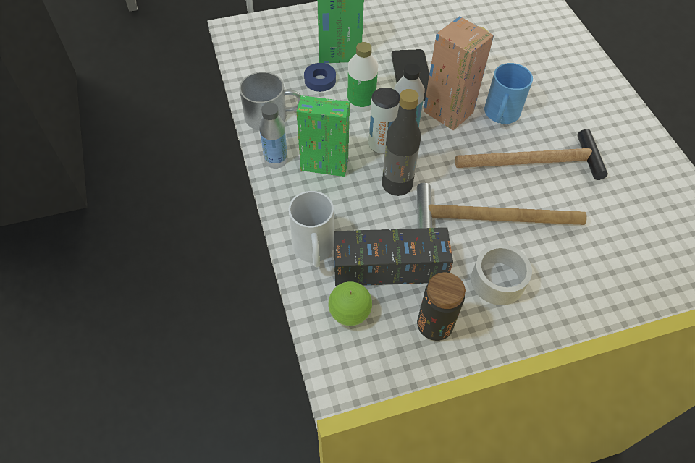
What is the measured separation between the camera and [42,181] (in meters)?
2.037

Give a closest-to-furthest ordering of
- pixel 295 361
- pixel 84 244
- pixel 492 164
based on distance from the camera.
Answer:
pixel 492 164, pixel 295 361, pixel 84 244

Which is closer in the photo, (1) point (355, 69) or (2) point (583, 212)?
(2) point (583, 212)

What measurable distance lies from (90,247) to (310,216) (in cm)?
131.7

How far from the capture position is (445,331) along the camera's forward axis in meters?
0.973

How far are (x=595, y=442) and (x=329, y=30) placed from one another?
1107mm

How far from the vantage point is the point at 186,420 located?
5.894 feet

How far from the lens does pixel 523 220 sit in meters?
1.123

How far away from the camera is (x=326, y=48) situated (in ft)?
4.371

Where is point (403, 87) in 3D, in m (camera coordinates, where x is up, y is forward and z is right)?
(0.268, 1.138, 0.104)

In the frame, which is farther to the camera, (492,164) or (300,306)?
(492,164)

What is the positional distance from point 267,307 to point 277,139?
3.191 ft

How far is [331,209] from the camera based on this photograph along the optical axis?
1.027 meters

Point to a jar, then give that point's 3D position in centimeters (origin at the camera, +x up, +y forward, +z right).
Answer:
[441,306], at (-11.0, 90.4, 13.8)

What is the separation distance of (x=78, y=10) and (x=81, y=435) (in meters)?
1.970

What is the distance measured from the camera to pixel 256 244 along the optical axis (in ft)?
7.001

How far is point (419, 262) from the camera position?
1.004m

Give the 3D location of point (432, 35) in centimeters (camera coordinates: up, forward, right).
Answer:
(45.6, 142.5, 19.8)
